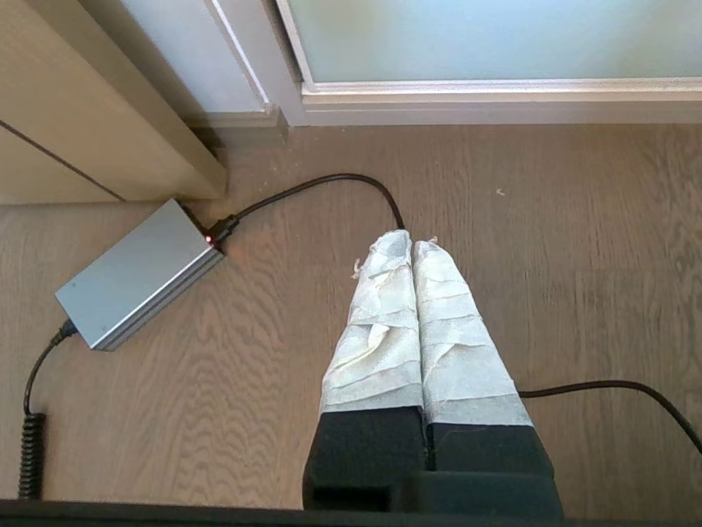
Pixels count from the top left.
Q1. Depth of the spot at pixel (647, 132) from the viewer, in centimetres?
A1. 71.2

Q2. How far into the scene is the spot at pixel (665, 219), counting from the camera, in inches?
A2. 26.7

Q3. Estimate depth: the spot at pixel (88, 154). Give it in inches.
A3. 23.0

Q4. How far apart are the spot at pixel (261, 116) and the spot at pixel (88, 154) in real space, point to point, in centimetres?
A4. 23.7

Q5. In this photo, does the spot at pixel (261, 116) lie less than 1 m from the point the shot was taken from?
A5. Yes.

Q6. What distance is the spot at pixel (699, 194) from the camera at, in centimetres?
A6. 68.2

